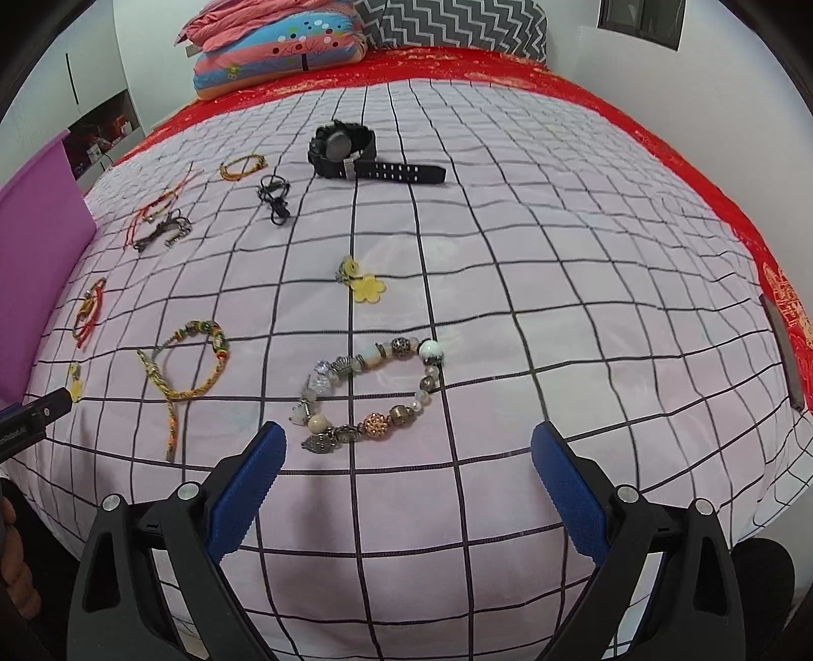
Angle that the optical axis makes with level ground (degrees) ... 56
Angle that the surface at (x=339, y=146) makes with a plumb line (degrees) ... 2
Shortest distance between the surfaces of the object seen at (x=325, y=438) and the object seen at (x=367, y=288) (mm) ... 31
